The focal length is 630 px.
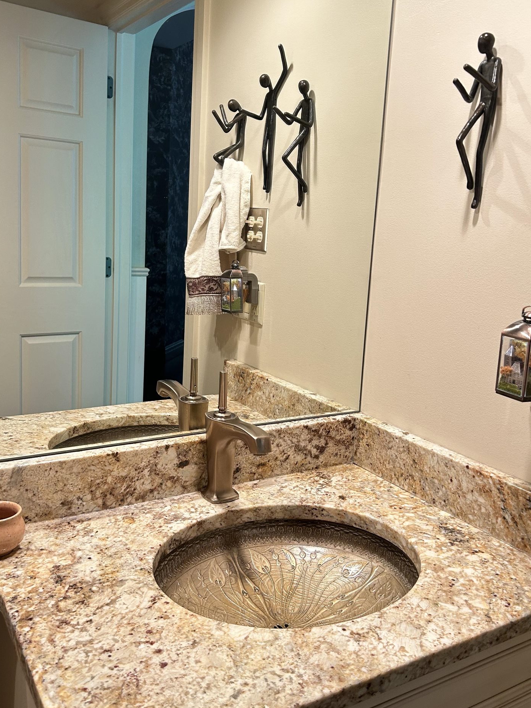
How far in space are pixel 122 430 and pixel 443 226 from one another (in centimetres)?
75

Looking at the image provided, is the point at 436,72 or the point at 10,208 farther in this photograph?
the point at 436,72

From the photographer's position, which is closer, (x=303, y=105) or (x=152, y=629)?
(x=152, y=629)

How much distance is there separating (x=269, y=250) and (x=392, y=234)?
28 cm

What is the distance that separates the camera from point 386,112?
1398 millimetres

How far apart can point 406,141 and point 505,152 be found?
0.90ft

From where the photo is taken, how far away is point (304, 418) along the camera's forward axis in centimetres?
145

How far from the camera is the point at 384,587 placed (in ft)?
3.66

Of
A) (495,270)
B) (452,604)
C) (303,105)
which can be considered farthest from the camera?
(303,105)

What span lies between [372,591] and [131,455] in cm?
49

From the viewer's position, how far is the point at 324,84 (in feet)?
4.65

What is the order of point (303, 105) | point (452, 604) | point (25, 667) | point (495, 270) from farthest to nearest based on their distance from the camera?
point (303, 105) → point (495, 270) → point (452, 604) → point (25, 667)

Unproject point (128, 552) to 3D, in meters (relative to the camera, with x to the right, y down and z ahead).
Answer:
(-0.22, 0.32, 1.02)

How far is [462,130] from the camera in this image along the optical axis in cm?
118

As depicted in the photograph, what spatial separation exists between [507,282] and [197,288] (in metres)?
0.59

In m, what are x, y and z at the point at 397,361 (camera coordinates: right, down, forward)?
(0.29, 0.01, 1.41)

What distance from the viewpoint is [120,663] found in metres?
0.78

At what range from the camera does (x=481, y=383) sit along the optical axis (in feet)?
3.98

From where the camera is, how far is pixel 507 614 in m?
0.93

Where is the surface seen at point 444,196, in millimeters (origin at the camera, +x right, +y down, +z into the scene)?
(358, -316, 1264)

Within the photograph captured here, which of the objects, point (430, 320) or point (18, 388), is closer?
point (18, 388)

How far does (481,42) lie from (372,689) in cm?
105

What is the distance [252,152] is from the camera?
4.42ft
